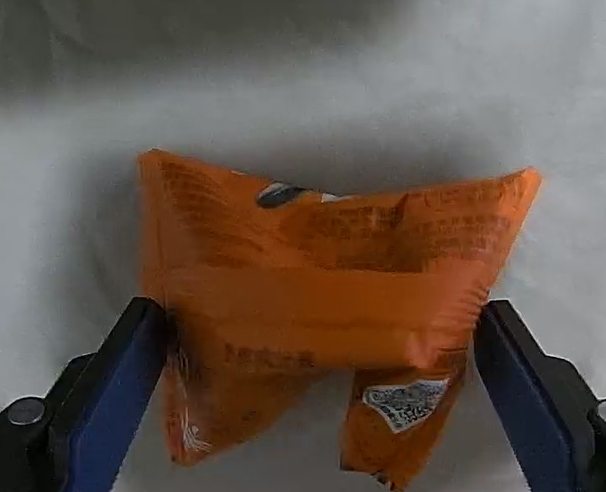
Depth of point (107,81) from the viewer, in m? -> Point (107,81) has a depth from the camera of 0.123 metres.
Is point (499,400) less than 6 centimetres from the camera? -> No
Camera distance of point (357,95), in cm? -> Along the camera's viewing axis, point (357,95) is 11.5 centimetres out.
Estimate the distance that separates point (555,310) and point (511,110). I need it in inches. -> The vector from point (555,310) to point (511,110) has a length of 2.1 inches.
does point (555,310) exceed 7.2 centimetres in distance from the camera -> Yes
